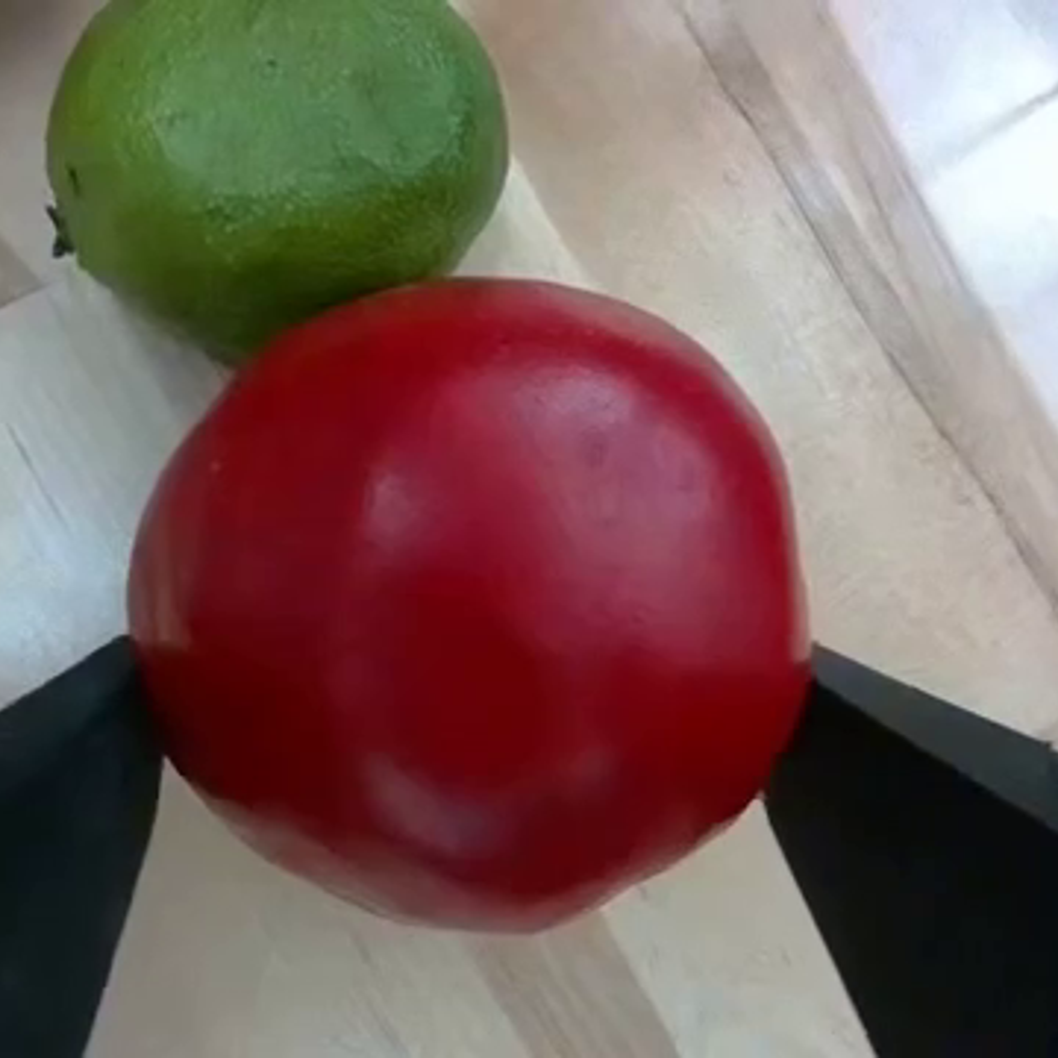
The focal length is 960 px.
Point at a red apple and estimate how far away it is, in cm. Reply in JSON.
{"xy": [465, 589], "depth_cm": 7.7}
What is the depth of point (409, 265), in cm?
10.4
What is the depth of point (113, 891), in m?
0.088
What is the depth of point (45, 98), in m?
0.137
